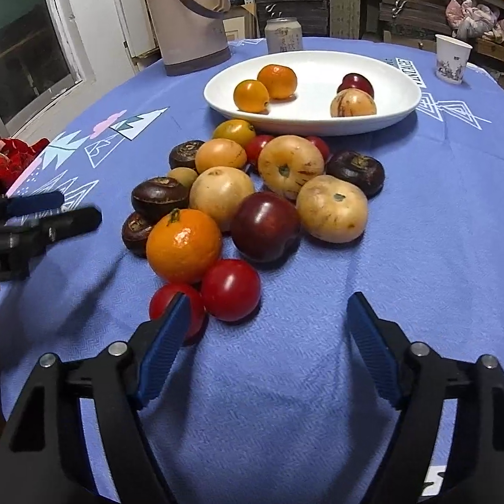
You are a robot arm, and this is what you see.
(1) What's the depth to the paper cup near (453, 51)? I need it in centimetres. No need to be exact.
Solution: That's 28cm.
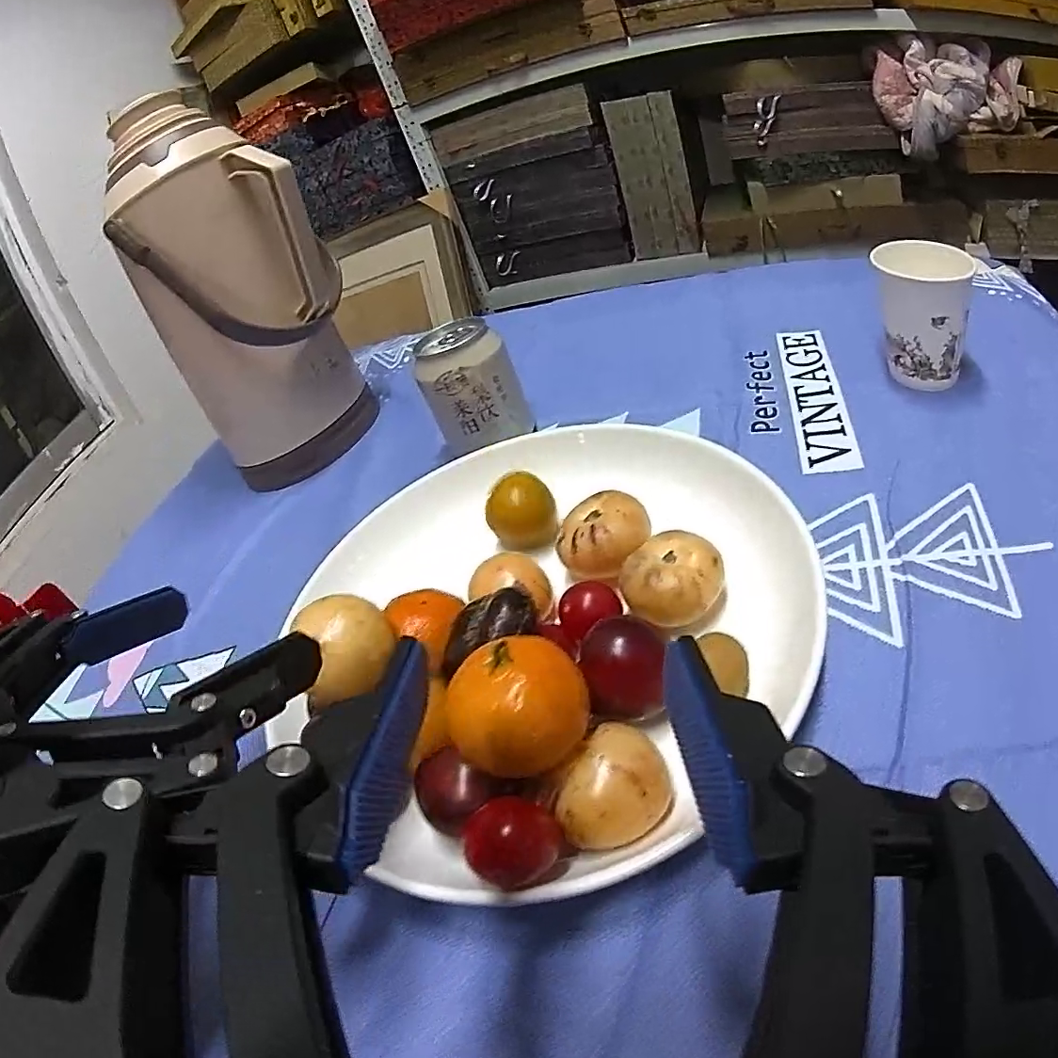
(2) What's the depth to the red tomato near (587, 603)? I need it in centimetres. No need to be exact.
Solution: That's 24cm.
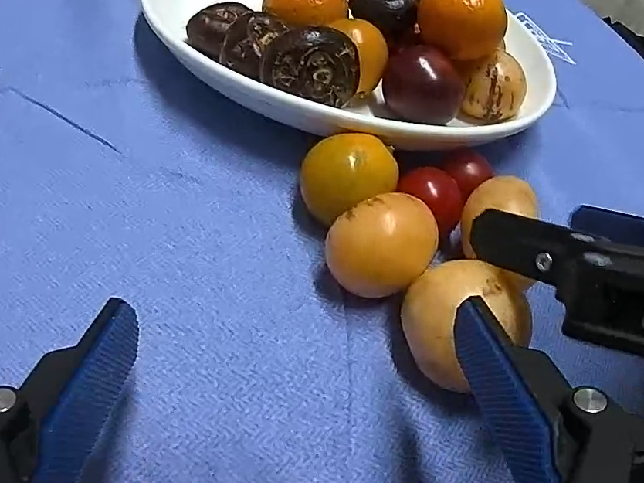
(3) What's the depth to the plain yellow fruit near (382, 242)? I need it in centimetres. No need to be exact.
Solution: That's 15cm.
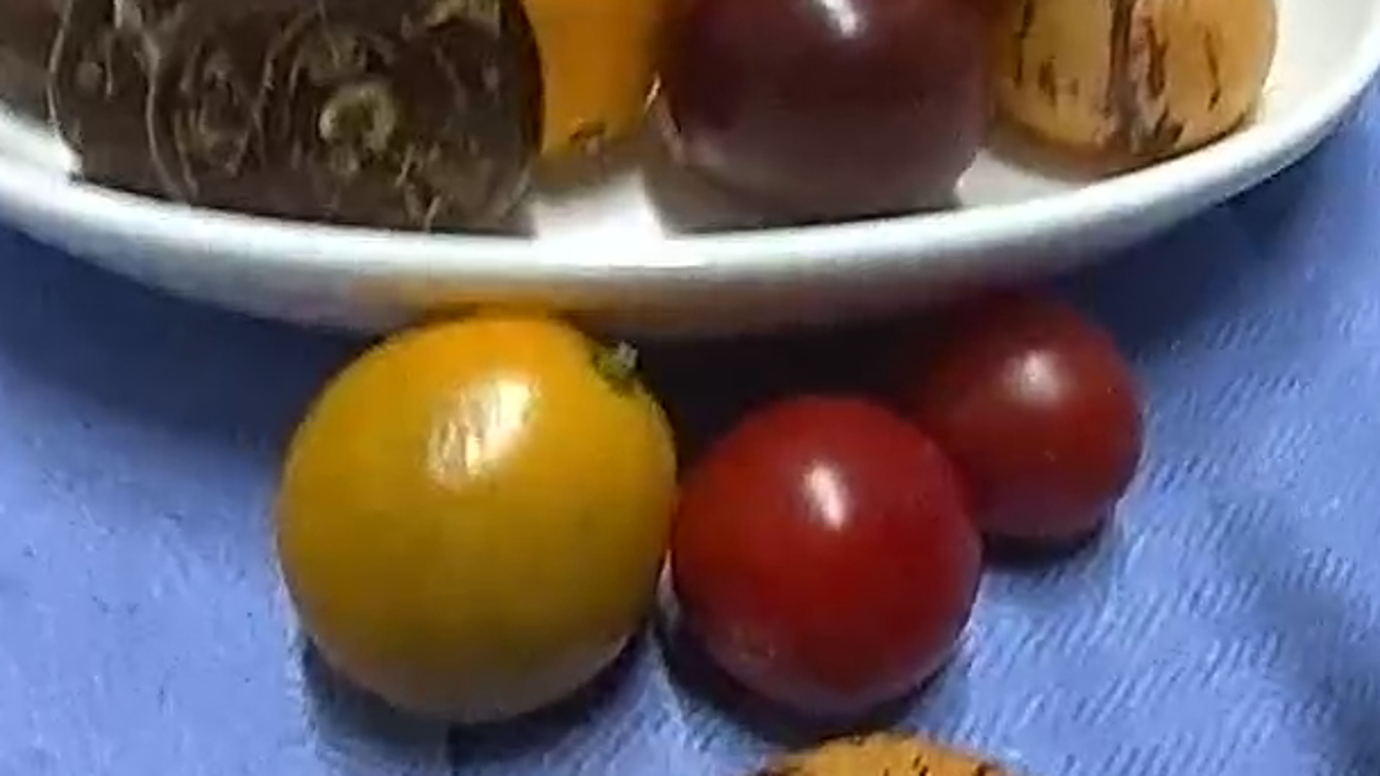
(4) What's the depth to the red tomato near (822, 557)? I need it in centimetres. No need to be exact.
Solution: That's 12cm.
